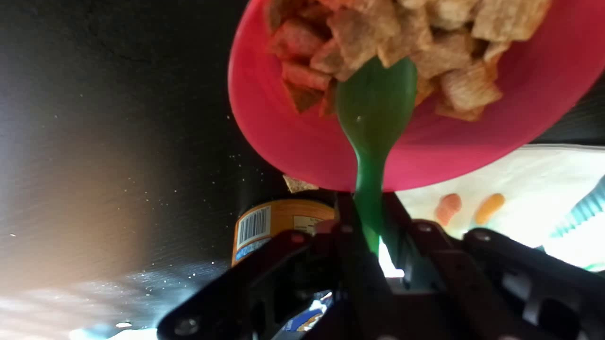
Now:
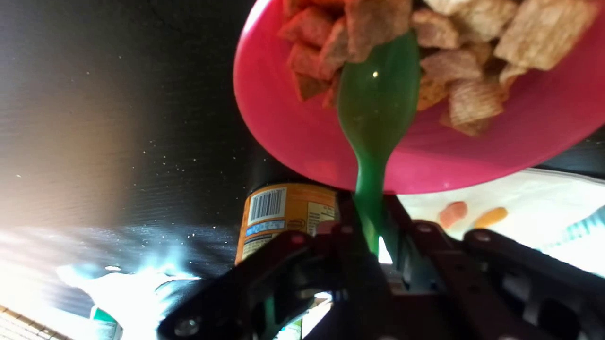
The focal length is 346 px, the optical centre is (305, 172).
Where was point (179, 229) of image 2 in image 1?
[178, 270]
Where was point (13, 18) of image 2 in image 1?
out of view
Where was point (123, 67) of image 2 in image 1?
[86, 105]
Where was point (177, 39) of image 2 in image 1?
[130, 68]
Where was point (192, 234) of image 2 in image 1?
[192, 274]
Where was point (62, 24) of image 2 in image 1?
[23, 72]
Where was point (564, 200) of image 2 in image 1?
[560, 175]
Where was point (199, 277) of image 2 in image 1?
hidden
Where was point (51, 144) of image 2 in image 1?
[37, 196]
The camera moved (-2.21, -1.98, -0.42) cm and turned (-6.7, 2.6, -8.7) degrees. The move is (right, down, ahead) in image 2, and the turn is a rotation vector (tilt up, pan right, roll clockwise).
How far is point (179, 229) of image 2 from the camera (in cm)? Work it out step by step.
In image 1: (178, 270)
Lens distortion: small
With the camera's turn undone = (178, 270) rotated by (6.7, -2.6, 8.7) degrees = (153, 208)
Parallax in x = 153 − 179 = -26 px
Pixels from centre = 153 − 305 = -152 px
Depth = (focal length × move right − pixels from centre × move ahead) ÷ parallax = (346 × (-2.21) − (-152) × (-0.42)) ÷ (-26) = (-764.66 − 63.84) ÷ (-26) = -828.5 ÷ (-26) = 31.9 cm
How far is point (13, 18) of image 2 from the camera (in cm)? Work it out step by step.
In image 1: out of view, so can't triangulate
Depth ≈ 15.2 cm
